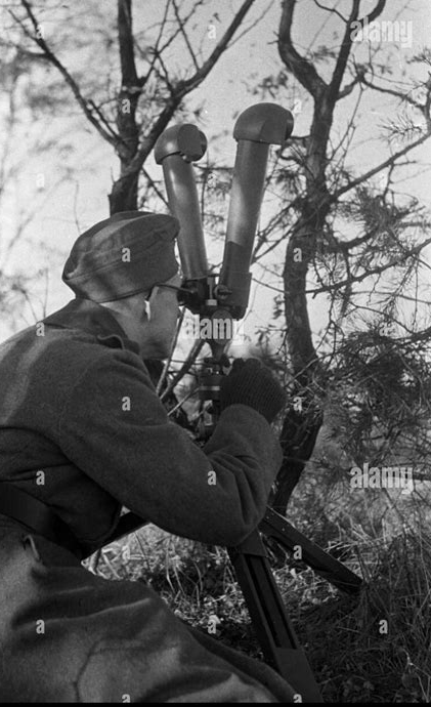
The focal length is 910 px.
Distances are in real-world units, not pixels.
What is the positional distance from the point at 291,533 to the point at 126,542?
0.73m

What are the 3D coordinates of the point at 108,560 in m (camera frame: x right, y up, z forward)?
(-0.27, -0.51, 2.26)

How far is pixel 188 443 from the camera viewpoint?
3.99ft

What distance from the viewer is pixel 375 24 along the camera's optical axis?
7.36 feet

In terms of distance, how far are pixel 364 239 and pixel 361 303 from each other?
154 millimetres

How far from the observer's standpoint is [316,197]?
226cm

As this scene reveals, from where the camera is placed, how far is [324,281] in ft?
7.19

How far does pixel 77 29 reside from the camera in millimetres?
2330

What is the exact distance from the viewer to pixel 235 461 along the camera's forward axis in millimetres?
1293

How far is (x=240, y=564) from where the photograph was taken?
1435 millimetres

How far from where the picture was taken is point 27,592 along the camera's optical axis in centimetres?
115

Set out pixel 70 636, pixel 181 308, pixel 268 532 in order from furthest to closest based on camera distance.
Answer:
pixel 181 308, pixel 268 532, pixel 70 636

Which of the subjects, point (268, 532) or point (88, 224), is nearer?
point (268, 532)

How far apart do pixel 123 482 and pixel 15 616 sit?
0.21 m

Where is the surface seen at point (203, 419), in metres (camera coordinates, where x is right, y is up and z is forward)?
(-0.02, -0.12, 1.62)

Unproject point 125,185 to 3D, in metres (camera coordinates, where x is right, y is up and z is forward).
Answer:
(-0.23, 0.44, 2.38)

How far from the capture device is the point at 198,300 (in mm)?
1650

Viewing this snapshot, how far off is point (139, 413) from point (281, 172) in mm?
1258

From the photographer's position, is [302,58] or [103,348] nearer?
[103,348]

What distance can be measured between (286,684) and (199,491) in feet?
0.94

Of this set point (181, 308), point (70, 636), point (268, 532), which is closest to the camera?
point (70, 636)

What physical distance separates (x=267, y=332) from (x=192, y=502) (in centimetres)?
112
